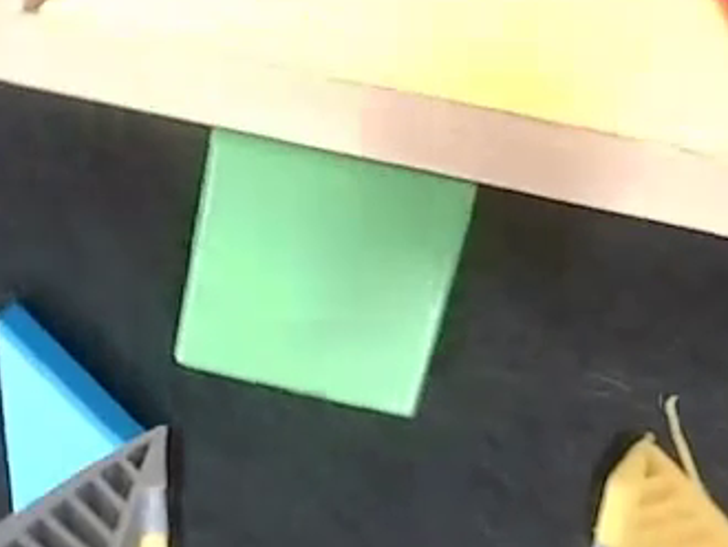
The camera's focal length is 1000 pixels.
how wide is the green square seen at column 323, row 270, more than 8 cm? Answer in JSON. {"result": false}
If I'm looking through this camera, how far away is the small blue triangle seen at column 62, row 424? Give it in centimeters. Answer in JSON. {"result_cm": 16}
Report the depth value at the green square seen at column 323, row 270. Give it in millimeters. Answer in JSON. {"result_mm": 138}
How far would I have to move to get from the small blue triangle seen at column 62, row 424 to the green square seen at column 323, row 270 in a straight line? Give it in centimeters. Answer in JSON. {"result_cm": 5}
